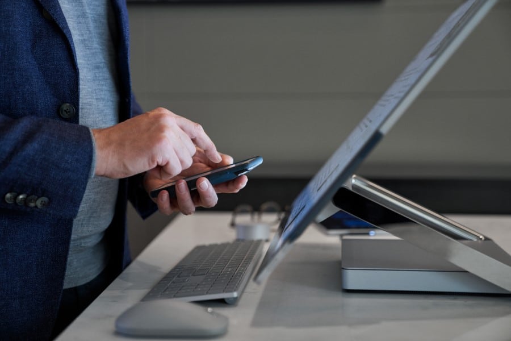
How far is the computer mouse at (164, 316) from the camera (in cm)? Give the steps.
Edges: (116, 318), (228, 319)
Real size ~ 14.0 cm
Apparent size = sqrt((228 - 116)**2 + (319 - 318)**2) = 112 px
Focal length ~ 550 px
Depth = focal length * real size / apparent size = 550 * 14.0 / 112 = 68.8 cm
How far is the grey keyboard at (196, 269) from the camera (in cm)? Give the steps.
Edges: (141, 300), (264, 243)
Real size ~ 22.6 cm
Apparent size = sqrt((264 - 141)**2 + (300 - 243)**2) = 136 px
Depth = focal length * real size / apparent size = 550 * 22.6 / 136 = 91.4 cm
